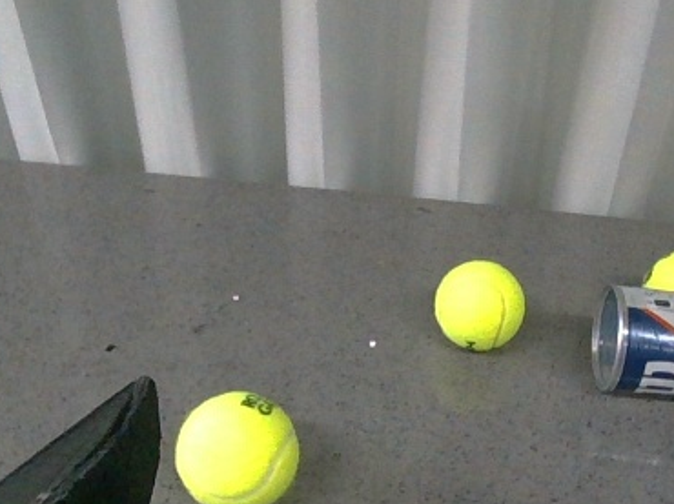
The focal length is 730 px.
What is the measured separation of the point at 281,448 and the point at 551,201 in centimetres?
45.8

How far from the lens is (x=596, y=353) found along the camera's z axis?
0.519 m

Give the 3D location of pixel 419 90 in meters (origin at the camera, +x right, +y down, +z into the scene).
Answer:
(0.080, -0.155, 0.695)

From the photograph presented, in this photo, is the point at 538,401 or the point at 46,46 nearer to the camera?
the point at 538,401

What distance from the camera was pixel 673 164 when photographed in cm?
70.4

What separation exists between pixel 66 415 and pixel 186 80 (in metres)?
0.366

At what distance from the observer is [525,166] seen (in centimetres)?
73.4

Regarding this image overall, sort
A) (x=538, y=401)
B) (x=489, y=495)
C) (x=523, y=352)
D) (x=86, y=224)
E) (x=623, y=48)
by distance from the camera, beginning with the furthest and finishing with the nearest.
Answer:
1. (x=86, y=224)
2. (x=623, y=48)
3. (x=523, y=352)
4. (x=538, y=401)
5. (x=489, y=495)

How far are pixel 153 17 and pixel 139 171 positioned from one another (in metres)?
0.178

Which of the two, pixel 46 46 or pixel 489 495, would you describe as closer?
pixel 489 495

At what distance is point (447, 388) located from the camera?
503 mm

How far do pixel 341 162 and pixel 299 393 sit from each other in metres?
0.318

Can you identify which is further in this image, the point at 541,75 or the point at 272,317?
the point at 541,75

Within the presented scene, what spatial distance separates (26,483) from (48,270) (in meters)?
0.580

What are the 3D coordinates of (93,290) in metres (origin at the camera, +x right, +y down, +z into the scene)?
(-0.194, 0.031, 0.595)

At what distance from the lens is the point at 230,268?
2.064ft

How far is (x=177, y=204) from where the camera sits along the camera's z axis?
2.384ft

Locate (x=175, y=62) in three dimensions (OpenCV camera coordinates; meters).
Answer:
(-0.153, -0.181, 0.707)

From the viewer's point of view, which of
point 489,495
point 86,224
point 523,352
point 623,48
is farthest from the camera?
point 86,224

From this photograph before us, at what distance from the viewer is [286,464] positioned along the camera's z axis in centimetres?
39.2

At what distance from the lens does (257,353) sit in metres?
0.530

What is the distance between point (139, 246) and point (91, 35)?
235 millimetres

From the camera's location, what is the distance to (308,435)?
1.515 feet
